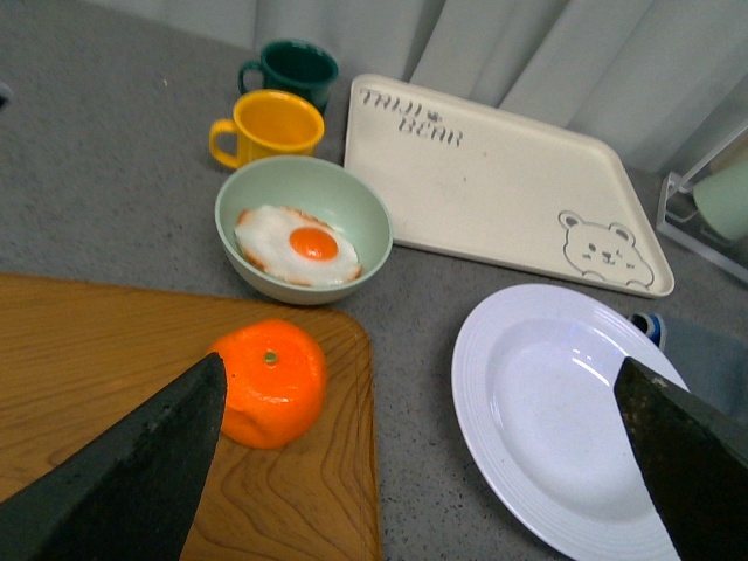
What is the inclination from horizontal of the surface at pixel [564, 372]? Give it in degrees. 4
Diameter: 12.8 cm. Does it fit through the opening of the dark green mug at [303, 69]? no
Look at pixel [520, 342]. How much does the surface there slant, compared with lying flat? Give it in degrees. 41
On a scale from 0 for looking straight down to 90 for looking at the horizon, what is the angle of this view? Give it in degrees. 41
